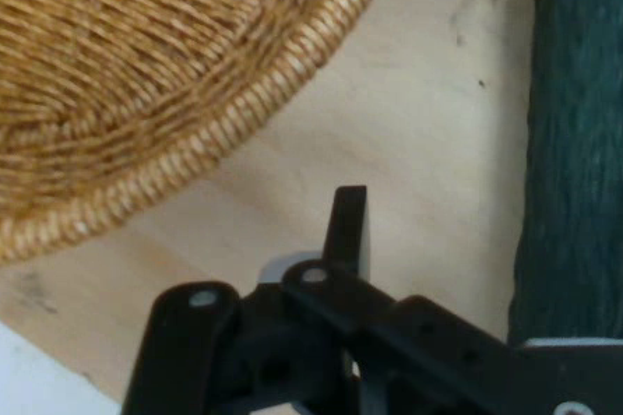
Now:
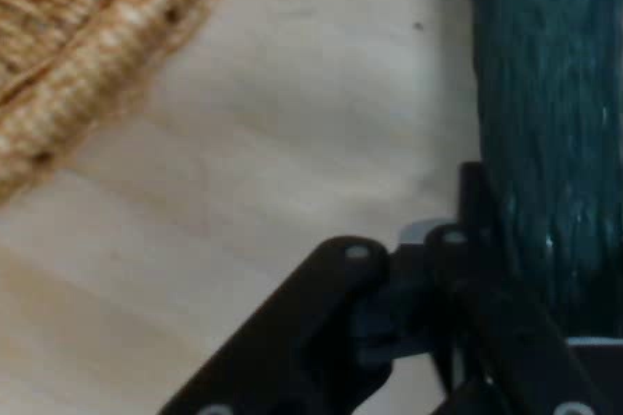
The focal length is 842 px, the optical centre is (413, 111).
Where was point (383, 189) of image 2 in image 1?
[444, 211]
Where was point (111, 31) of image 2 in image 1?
[280, 73]
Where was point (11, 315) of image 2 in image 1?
[141, 285]
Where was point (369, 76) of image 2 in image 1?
[439, 119]
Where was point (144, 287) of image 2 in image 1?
[248, 272]
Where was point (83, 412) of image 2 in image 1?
hidden
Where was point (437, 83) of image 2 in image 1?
[494, 130]
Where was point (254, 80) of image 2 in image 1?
[347, 115]
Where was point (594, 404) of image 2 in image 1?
on the gripper
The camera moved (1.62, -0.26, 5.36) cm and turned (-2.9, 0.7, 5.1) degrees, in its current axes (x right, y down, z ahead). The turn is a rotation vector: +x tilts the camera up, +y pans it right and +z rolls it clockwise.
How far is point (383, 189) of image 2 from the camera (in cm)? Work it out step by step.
Same point in image 1: (444, 211)
Lens distortion: small
Corrected for the turn = (444, 211) rotated by (2.9, -0.7, -5.1) degrees = (440, 165)
Disparity in x = 440 - 383 = 57 px
Pixels from centre = 440 - 413 = 27 px
Depth = (focal length · move right - pixels from centre · move ahead) / disparity = (842 · 1.62 - 27 · 5.36) / 57 = (1364.04 - 144.72) / 57 = 1219.32 / 57 = 21.4 cm
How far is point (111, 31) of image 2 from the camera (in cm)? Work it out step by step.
Same point in image 1: (280, 73)
Lens distortion: small
Corrected for the turn = (280, 73) rotated by (2.9, -0.7, -5.1) degrees = (264, 43)
Disparity in x = 264 - 111 = 153 px
Pixels from centre = 264 - 413 = -149 px
Depth = (focal length · move right - pixels from centre · move ahead) / disparity = (842 · 1.62 - (-149) · 5.36) / 153 = (1364.04 - (-798.64)) / 153 = 2162.68 / 153 = 14.1 cm
